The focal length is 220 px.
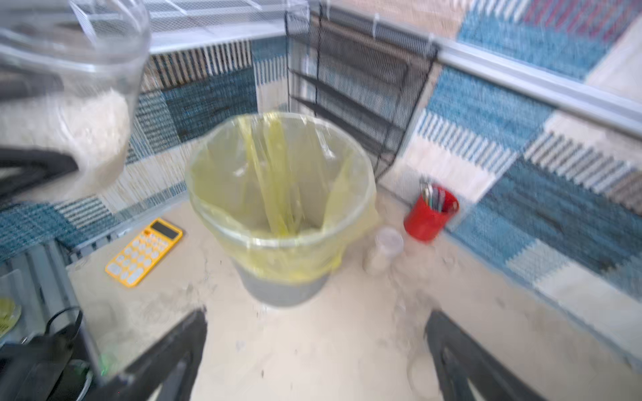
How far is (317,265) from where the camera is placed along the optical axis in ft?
0.99

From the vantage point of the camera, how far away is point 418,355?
44.2 centimetres

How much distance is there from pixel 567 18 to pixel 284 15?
532 mm

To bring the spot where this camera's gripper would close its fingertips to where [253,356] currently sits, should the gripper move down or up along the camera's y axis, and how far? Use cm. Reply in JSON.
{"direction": "down", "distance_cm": 22.1}

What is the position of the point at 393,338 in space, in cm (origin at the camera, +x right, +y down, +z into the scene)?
(15.4, 26.4, 45.6)

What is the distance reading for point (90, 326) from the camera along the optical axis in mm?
420

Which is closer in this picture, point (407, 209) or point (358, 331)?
point (358, 331)

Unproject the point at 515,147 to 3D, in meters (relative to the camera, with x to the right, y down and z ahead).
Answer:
(0.413, -0.100, 0.470)

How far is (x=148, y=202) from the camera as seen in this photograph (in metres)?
0.64

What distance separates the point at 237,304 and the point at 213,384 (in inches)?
4.90

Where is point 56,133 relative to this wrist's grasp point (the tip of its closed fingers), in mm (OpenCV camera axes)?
(-156, -87, 38)

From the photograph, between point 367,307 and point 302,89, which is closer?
point 367,307

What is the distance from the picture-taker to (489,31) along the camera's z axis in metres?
0.41

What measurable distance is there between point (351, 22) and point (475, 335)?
0.71 meters

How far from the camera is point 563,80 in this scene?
1.241 ft

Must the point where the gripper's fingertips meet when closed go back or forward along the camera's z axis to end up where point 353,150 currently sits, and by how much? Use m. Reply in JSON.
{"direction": "forward", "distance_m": 0.268}

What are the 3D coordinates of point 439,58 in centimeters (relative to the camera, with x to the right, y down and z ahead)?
(25.7, -27.4, 47.5)

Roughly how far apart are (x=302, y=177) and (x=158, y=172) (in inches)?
16.68

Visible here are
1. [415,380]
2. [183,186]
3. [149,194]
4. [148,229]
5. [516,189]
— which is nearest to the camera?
[415,380]

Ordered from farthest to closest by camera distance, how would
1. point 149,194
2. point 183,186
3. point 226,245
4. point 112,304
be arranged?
point 183,186 → point 149,194 → point 112,304 → point 226,245

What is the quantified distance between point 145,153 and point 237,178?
330mm

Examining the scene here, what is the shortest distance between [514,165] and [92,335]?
89.0 centimetres

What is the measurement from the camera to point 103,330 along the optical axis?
0.42 m

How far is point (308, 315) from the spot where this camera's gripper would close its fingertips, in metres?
0.41

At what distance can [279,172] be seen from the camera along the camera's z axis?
0.46 meters

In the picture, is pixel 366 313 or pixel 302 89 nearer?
pixel 366 313

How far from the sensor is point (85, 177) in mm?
148
